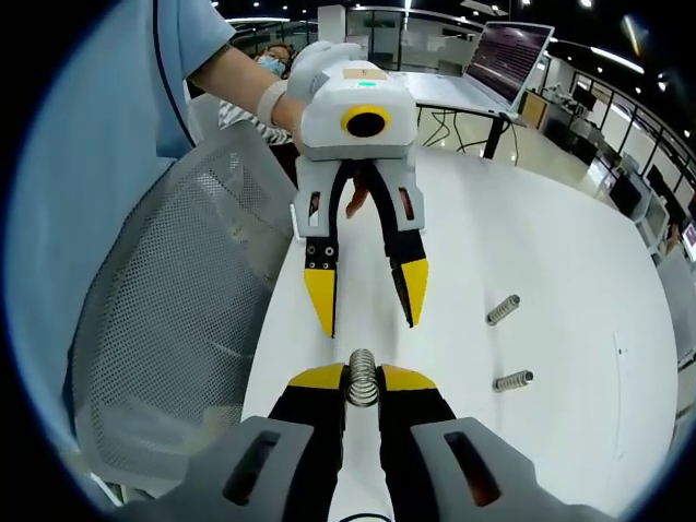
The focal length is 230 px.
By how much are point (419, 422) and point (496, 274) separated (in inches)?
10.98

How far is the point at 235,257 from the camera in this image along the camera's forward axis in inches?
10.49

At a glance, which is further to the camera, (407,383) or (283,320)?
(283,320)

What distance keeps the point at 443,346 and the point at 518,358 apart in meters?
0.10

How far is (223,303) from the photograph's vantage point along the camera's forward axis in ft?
0.81

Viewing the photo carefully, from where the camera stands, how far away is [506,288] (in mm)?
256

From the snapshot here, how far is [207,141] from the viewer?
216 mm

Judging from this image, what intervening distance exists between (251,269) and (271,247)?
0.148ft

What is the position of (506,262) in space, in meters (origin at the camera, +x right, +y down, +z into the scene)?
(0.229, 0.001, 0.280)

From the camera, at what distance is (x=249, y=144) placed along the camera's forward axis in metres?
0.27

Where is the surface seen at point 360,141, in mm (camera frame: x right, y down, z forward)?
(7, -77, 135)

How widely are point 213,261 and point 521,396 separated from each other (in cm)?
38.9

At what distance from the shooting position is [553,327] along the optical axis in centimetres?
21.4

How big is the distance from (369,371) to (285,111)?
0.737ft

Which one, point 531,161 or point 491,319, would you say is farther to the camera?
point 531,161

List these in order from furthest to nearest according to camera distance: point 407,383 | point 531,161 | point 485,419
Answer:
point 531,161 > point 485,419 > point 407,383

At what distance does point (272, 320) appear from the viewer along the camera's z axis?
25.1 cm

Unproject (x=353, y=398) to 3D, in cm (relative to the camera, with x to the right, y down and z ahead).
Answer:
(0.2, 6.5, 9.6)

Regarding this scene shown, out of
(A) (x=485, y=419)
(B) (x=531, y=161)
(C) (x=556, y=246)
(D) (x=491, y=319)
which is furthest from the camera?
(B) (x=531, y=161)

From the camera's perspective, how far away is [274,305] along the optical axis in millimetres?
262

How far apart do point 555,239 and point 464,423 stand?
1.451ft

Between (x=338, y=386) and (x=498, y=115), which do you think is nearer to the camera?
(x=338, y=386)

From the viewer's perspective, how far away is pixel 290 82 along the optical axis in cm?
11.1
